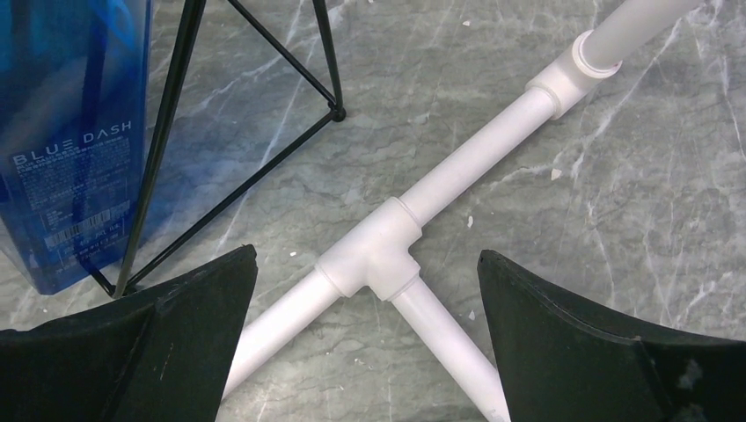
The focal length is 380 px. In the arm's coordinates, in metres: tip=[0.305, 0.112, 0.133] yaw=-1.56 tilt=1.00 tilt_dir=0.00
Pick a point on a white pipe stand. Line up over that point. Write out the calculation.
White pipe stand: at (369, 259)
Going straight down, the gripper lands at: (370, 257)
Error right in the picture ≈ -0.001 m
Error up in the picture ≈ -0.001 m
Picture right, in the arm's axes = (cos(yaw), sin(yaw)) = (cos(-1.56), sin(-1.56)) = (0.011, -1.000)
Picture up, in the arm's axes = (-sin(yaw), cos(yaw)) = (1.000, 0.011)
Move = error right · picture right + error up · picture up = -0.001 · (0.011, -1.000) + (-0.001) · (1.000, 0.011) = (-0.001, 0.001) m
New position = tip + move = (0.305, 0.112) + (-0.001, 0.001) = (0.304, 0.113) m
Distance to move = √((-0.001)² + 0.001²) = 0.001 m
Already lined up (within 0.02 m)? 0.001 < 0.02, so yes
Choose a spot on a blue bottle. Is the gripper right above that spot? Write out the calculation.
Blue bottle: at (73, 41)
Going straight down, the gripper lands at: (370, 257)
Error right in the picture ≈ -0.094 m
Error up in the picture ≈ 0.070 m
Picture right, in the arm's axes = (cos(yaw), sin(yaw)) = (cos(-1.56), sin(-1.56)) = (0.011, -1.000)
Picture up, in the arm's axes = (-sin(yaw), cos(yaw)) = (1.000, 0.011)
Move = error right · picture right + error up · picture up = -0.094 · (0.011, -1.000) + 0.070 · (1.000, 0.011) = (0.069, 0.095) m
New position = tip + move = (0.305, 0.112) + (0.069, 0.095) = (0.374, 0.207) m
Distance to move = √(0.069² + 0.095²) = 0.117 m
Lined up (within 0.02 m)? 0.117 ≥ 0.02, so no
